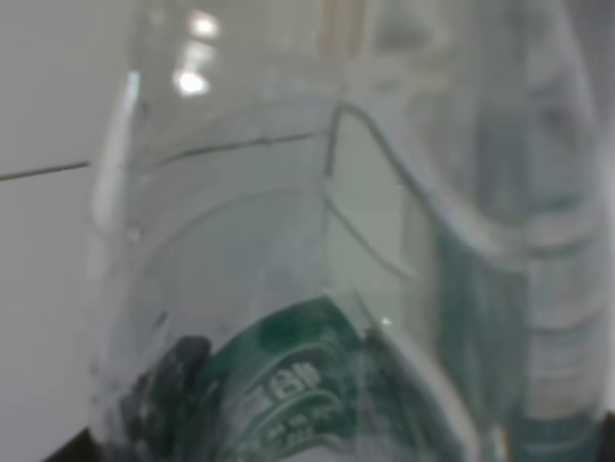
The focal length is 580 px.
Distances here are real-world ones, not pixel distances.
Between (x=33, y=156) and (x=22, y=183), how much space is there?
0.057 feet

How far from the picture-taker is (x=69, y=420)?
357 mm

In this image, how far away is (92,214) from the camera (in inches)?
14.08

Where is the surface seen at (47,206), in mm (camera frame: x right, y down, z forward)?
(-156, -12, 356)

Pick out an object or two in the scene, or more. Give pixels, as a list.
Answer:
- bottle (317, 290)

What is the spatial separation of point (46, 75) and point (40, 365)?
0.567 feet

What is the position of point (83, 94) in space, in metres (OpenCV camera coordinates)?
(-0.137, -0.081, 0.360)

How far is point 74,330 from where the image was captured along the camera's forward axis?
0.357m

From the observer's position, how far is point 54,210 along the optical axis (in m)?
0.357

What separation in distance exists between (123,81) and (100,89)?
1.5 cm

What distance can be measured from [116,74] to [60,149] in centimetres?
5.7

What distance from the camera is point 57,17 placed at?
1.154 ft

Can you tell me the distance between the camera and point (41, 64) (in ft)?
1.156

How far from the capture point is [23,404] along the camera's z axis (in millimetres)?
348

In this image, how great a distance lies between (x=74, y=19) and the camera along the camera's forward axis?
13.96 inches
